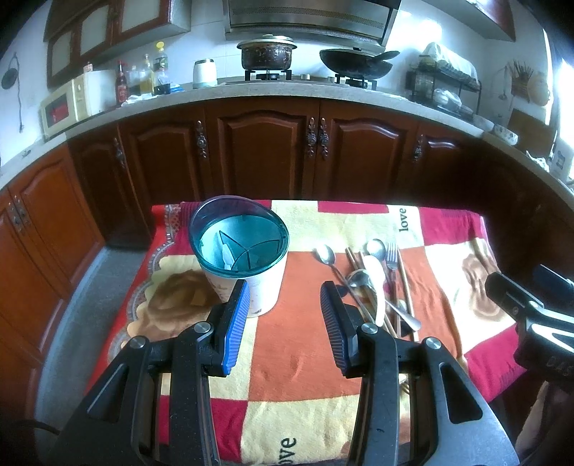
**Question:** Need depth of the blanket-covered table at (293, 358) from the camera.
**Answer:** 10.3 inches

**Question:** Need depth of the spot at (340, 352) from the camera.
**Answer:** 2.9 inches

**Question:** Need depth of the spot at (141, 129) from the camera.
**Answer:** 26.3 inches

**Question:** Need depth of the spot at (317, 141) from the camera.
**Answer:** 29.1 inches

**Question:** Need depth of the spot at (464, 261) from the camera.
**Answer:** 15.4 inches

